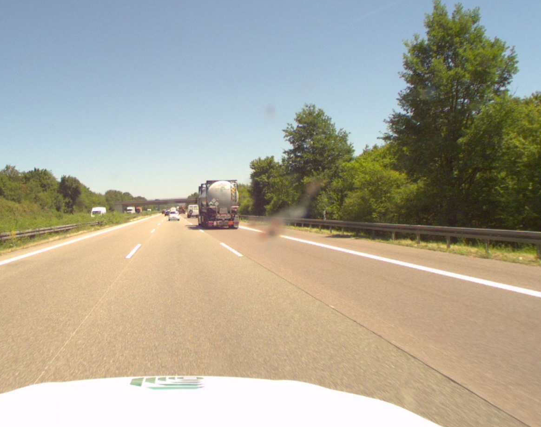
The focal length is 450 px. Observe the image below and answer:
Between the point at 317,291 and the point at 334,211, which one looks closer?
the point at 317,291

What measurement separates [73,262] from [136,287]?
5291 millimetres

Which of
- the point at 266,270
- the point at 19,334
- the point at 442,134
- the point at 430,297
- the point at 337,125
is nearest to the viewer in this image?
the point at 19,334

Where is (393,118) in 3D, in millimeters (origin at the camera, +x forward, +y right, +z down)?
(25715, 6013, -4921)

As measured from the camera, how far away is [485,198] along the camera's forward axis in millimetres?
24137

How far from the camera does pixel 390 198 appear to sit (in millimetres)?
31564

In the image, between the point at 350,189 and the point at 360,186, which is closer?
the point at 360,186

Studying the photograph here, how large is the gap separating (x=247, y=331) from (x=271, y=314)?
0.92m

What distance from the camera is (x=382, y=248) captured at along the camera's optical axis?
17.9 meters

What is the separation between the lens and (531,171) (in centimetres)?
1958

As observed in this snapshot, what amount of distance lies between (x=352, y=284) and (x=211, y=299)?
3.11 meters

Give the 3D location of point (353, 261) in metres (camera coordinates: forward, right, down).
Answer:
(13.47, 2.12, 1.31)

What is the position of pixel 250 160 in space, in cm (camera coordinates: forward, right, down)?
(6563, -341, -744)

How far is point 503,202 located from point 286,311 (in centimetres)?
1774

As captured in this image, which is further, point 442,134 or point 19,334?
point 442,134

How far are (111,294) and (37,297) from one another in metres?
1.32

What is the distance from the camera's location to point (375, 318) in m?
6.65

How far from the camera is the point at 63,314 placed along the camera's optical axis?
6130 mm

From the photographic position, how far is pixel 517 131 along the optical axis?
22970 mm

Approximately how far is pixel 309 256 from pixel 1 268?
9.28 meters

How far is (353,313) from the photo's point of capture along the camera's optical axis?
275 inches

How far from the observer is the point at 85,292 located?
7992 millimetres

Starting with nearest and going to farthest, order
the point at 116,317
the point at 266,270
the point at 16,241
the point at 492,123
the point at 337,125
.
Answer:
1. the point at 116,317
2. the point at 266,270
3. the point at 16,241
4. the point at 492,123
5. the point at 337,125
